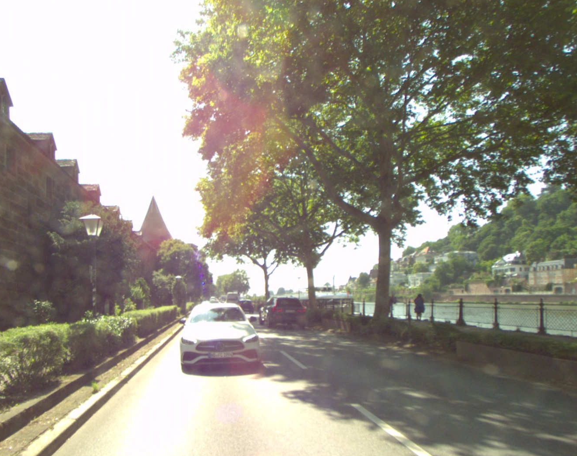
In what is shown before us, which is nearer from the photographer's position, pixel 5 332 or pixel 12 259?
pixel 5 332

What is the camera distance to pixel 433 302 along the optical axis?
24.3 metres

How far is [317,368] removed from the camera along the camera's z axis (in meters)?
9.16

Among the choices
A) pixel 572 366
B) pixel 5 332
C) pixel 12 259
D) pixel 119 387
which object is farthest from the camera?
pixel 12 259

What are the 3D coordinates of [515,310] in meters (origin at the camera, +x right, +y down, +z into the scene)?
(8.64, 3.38, 17.49)

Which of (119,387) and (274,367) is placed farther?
(274,367)

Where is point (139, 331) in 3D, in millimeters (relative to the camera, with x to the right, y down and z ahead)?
(-4991, 3374, 12350)

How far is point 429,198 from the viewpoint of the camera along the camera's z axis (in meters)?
31.9

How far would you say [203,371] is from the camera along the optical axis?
8582mm

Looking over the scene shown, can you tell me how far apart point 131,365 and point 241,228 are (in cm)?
3301

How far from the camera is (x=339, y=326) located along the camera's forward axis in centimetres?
1943

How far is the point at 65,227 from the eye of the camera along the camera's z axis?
1875 centimetres

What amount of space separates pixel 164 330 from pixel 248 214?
70.6 feet

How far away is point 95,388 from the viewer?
6.18 m

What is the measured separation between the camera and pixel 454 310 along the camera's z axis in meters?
22.5

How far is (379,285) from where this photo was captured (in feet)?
67.7

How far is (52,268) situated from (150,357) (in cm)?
1100

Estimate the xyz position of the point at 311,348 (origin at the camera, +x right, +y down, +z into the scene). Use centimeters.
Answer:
(69, 392, 1307)

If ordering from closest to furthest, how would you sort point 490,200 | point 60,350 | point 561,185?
point 60,350, point 561,185, point 490,200

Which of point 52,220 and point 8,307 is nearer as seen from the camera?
point 8,307

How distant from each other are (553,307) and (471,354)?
7494 mm

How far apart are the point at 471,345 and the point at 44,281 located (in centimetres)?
1620

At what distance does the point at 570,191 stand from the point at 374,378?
17.5 metres
